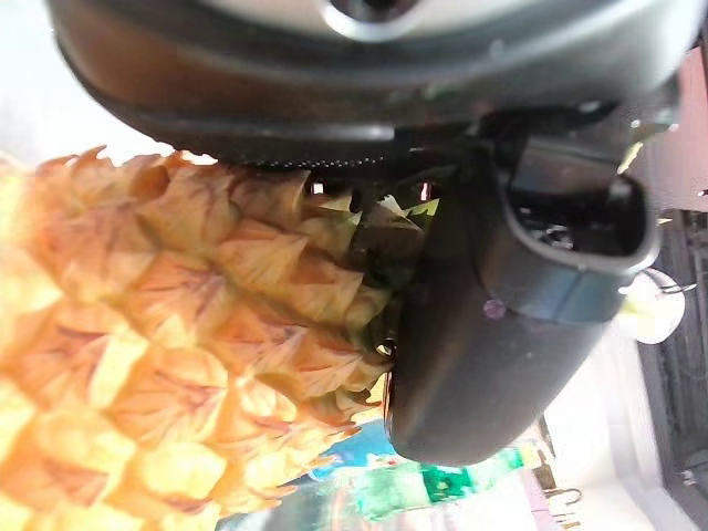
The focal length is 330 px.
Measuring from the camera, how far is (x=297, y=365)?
0.235 ft

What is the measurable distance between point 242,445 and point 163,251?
0.143 feet

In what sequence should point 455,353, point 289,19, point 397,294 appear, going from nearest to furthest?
point 289,19, point 455,353, point 397,294

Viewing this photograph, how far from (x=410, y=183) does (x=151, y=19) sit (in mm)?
56

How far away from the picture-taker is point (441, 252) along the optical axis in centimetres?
6.4

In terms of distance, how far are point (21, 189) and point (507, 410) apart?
0.346 feet

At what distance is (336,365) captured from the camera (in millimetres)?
73

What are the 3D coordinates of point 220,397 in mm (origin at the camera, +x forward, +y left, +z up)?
(68, 30, -23)

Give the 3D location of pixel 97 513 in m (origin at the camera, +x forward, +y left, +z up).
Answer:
(0.062, 0.050, -0.043)

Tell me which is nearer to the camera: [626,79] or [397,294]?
[626,79]

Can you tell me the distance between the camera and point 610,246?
5.3cm

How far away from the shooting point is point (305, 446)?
7.9 cm

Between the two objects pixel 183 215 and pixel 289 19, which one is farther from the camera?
pixel 183 215

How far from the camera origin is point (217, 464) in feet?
0.23

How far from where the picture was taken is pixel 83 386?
60 mm

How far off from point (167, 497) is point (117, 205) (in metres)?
0.06

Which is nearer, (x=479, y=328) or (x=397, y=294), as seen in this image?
(x=479, y=328)

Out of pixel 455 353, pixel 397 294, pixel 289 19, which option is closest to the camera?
pixel 289 19

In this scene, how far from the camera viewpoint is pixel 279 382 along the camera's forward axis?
0.239 feet

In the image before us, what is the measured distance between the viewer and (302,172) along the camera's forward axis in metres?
0.07

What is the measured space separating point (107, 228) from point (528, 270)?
0.251 ft

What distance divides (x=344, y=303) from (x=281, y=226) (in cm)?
2.2

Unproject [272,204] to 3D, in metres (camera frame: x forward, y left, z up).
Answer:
(0.073, 0.021, 0.017)
